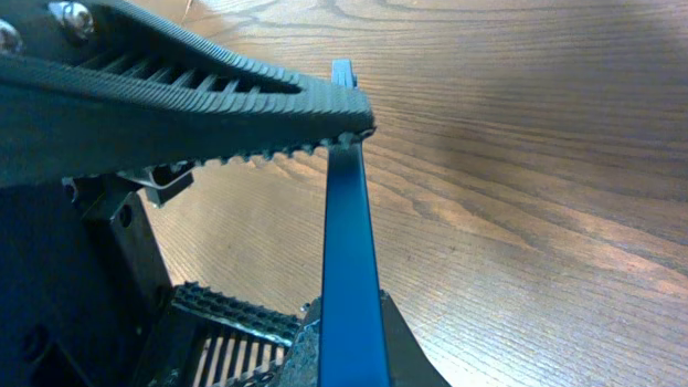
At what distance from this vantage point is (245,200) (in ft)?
1.506

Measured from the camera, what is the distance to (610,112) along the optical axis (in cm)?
24.5

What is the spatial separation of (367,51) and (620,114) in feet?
0.849

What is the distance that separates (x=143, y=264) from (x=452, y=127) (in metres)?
0.264

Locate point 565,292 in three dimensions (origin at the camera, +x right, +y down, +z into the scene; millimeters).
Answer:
(142, 63, 228)

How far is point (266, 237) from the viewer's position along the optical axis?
41.3 cm

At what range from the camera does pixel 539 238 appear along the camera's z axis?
0.246 m

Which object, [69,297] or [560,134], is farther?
[560,134]

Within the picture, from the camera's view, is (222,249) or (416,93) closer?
(416,93)

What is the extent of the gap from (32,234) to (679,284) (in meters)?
0.288

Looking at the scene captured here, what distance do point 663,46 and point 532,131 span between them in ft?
0.302

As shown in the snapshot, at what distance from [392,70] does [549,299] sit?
260 millimetres

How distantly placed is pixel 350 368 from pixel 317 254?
30.3cm

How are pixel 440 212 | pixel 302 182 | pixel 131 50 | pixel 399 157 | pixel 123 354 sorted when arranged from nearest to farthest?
pixel 131 50
pixel 123 354
pixel 440 212
pixel 399 157
pixel 302 182

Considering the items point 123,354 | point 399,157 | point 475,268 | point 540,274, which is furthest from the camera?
point 399,157

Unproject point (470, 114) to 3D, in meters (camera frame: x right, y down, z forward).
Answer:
(0.109, -0.068, 0.307)

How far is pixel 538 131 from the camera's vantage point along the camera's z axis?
0.884 feet

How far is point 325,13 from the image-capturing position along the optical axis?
1.598ft

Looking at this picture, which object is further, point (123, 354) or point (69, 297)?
point (123, 354)

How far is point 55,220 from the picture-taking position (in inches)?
3.75

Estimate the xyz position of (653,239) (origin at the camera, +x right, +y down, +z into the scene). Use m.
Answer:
(0.182, 0.027, 0.211)

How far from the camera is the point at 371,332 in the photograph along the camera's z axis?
2.55 inches

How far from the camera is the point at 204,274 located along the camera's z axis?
0.460 meters
